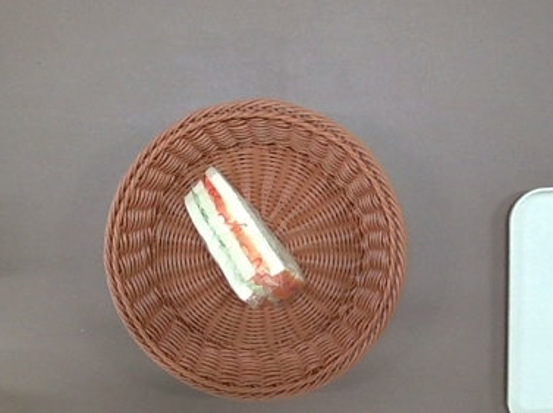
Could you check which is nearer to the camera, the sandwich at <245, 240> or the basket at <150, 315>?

The sandwich.

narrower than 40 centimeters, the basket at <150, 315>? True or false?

True.

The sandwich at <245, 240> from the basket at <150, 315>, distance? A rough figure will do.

Roughly 0.15 meters.

